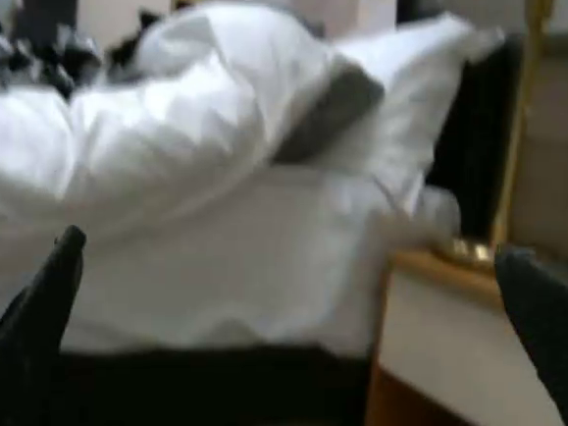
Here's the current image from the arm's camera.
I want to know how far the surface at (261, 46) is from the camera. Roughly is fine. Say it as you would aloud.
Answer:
seven hundred sixty-seven millimetres
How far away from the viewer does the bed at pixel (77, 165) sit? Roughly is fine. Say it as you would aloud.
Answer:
five hundred forty millimetres
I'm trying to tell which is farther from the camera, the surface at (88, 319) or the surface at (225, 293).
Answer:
the surface at (225, 293)
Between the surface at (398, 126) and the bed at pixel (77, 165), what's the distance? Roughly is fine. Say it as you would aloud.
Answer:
six hundred sixty-three millimetres
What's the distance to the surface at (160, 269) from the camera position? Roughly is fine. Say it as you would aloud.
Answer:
six hundred forty-three millimetres
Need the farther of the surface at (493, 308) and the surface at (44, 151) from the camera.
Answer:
the surface at (493, 308)
